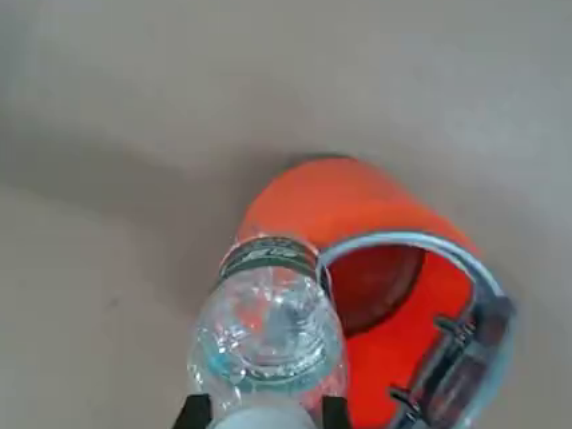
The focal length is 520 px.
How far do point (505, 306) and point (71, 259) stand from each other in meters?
0.39

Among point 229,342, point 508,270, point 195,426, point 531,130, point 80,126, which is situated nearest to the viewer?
point 195,426

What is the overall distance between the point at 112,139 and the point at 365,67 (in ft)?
0.77

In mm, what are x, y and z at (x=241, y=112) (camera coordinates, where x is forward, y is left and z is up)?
(476, 40, 91)

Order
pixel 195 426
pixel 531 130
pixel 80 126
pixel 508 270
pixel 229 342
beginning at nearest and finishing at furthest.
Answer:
pixel 195 426 < pixel 229 342 < pixel 80 126 < pixel 531 130 < pixel 508 270

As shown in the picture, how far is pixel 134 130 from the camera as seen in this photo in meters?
0.47

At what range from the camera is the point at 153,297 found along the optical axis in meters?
0.52

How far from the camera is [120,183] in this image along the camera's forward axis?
48.3 cm

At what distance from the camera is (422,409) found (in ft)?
1.01

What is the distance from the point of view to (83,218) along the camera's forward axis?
1.603 ft

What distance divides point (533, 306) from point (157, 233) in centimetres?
40.7

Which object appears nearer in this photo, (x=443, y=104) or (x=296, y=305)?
(x=296, y=305)

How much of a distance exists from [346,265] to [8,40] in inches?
13.32

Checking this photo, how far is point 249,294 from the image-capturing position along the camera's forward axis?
7.16 inches

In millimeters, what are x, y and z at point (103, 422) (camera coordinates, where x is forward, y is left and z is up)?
(548, 198, -226)

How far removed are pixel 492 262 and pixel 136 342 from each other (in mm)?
379

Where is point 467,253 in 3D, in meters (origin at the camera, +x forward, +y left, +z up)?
(0.300, -0.106, -0.023)

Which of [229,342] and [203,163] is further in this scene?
[203,163]

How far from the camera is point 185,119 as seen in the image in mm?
474

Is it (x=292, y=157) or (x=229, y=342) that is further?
(x=292, y=157)

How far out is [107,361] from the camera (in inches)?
20.83

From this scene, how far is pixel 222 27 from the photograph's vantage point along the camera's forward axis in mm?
456

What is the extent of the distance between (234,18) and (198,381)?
0.36 meters
